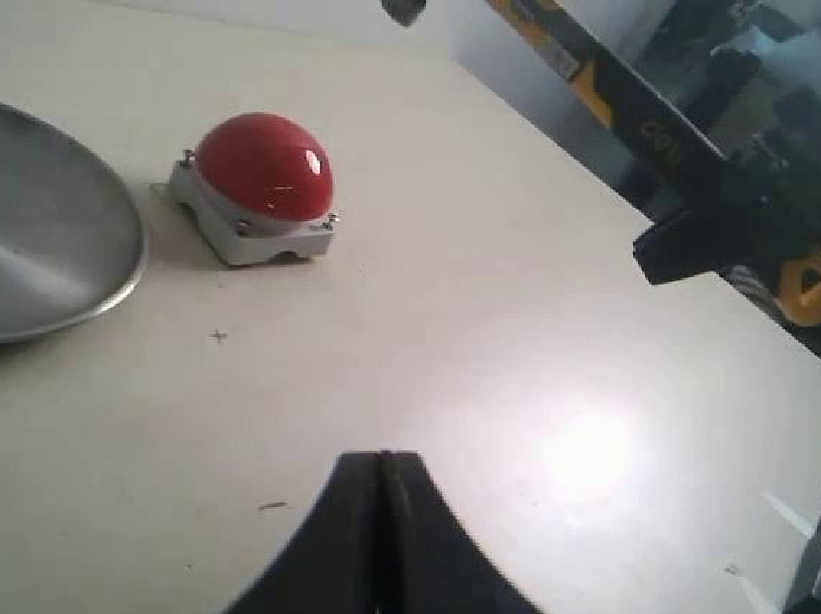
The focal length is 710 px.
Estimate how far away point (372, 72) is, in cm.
84.4
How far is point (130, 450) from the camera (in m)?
0.311
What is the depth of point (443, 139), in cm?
79.3
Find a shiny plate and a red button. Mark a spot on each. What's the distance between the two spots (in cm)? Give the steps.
Shiny plate: at (31, 238), depth ≈ 37.3 cm
Red button: at (258, 159), depth ≈ 42.7 cm
Offset across the image ≈ 12.2 cm
Depth offset = 42.7 − 37.3 = 5.4 cm
Total distance = √(offset across the image² + depth offset²) = √(12.2² + 5.4²) = 13.3 cm
